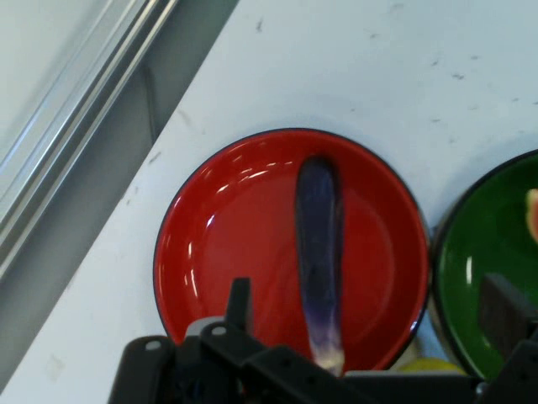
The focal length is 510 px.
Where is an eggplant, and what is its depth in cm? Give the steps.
Pixel: (319, 236)
Opposite edges: (298, 266), (339, 266)
Size in the image = 339 - 298 = 41 px
True size ~ 3.5 cm
Distance = focal length * true size / size in the image = 510 * 3.5 / 41 = 43.5 cm
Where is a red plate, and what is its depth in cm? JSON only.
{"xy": [226, 236], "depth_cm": 49.1}
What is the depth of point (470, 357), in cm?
38.9
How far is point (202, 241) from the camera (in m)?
0.49
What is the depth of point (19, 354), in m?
0.65
